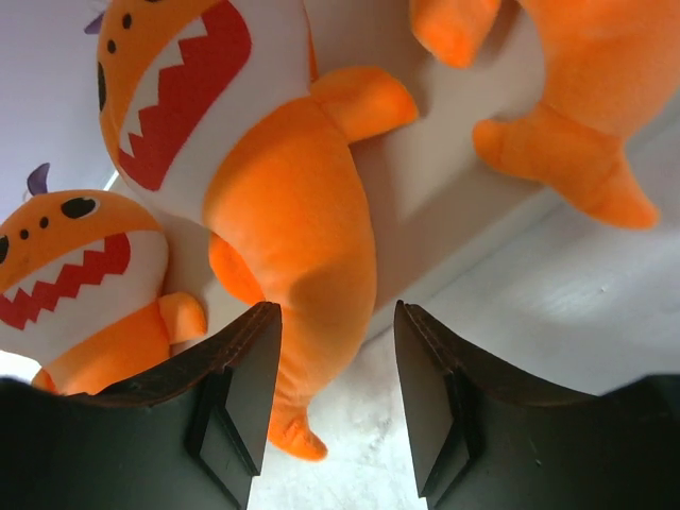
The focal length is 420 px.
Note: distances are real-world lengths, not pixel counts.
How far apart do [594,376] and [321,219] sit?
0.380 ft

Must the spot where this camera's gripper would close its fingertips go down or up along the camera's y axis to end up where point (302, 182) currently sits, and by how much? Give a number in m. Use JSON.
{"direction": "up", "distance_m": 0.046}

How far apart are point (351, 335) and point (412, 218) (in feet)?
0.18

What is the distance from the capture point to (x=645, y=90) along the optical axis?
4.57 inches

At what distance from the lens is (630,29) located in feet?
0.36

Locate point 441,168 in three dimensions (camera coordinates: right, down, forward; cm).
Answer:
(4.3, -3.5, 17.3)

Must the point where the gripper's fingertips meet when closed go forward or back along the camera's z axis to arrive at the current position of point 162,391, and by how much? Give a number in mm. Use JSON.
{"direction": "back", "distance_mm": 79}

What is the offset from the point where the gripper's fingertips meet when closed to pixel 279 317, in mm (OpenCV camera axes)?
(-18, 4, 3)

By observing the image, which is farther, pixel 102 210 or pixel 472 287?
pixel 102 210

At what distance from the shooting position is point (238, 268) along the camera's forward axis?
0.20 metres

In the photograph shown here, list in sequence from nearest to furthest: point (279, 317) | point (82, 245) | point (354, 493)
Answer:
point (279, 317) < point (354, 493) < point (82, 245)

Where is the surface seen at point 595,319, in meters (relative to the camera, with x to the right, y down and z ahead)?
(0.095, 0.024, 0.153)

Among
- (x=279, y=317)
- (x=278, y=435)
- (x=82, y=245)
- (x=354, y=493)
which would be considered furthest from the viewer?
(x=82, y=245)

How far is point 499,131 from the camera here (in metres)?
0.15

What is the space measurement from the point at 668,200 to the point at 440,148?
0.08m

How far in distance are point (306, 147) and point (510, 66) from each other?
0.277 ft

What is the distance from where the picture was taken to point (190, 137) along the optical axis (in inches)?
6.50

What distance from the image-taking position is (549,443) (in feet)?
0.16

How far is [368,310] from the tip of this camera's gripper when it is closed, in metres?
0.03

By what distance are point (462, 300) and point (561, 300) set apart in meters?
0.04

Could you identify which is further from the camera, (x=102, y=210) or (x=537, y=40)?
(x=102, y=210)

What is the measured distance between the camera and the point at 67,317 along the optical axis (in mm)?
235

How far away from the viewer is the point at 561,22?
0.12 meters

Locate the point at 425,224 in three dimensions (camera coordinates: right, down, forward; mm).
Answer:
(37, -12, 175)

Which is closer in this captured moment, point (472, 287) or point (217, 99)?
point (217, 99)

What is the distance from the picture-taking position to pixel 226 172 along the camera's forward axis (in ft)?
0.54

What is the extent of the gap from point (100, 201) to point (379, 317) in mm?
198
